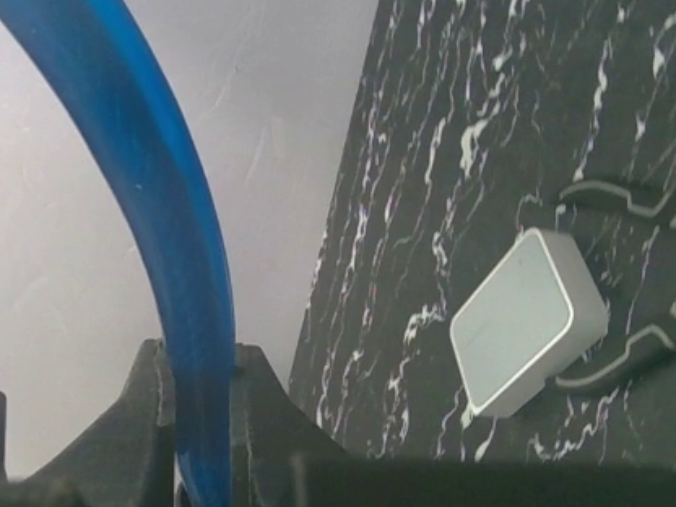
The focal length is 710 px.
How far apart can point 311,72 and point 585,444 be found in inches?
21.24

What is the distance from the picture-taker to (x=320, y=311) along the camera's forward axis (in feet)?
2.561

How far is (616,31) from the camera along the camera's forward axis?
41.9 centimetres

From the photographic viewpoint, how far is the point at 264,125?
0.805 m

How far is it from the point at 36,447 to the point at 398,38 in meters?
0.634

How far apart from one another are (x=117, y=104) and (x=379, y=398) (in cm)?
55.7

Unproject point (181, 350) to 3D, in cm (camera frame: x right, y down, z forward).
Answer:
(-2.5, 1.5, 10.7)

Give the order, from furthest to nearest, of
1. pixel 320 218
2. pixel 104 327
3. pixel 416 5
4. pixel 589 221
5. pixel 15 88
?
pixel 320 218 → pixel 104 327 → pixel 15 88 → pixel 416 5 → pixel 589 221

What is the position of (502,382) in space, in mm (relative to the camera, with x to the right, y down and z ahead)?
(92, 74, 425)

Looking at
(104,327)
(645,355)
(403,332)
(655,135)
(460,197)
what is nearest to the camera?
(645,355)

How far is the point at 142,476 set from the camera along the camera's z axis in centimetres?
7.5

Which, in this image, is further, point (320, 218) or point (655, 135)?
point (320, 218)

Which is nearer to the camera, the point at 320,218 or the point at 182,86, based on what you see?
the point at 182,86

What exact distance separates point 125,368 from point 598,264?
60.1 centimetres

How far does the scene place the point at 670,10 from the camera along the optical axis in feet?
1.265

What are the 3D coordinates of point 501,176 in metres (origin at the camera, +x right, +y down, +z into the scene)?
(0.107, -0.052, 0.501)

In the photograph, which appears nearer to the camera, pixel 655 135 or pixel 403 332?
pixel 655 135

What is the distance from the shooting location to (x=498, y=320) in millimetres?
437

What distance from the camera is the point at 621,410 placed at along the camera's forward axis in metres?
0.374

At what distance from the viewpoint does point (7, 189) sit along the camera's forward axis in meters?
0.733

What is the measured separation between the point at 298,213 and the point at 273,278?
0.279 ft

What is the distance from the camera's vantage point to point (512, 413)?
1.451ft

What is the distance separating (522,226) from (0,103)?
0.550 meters
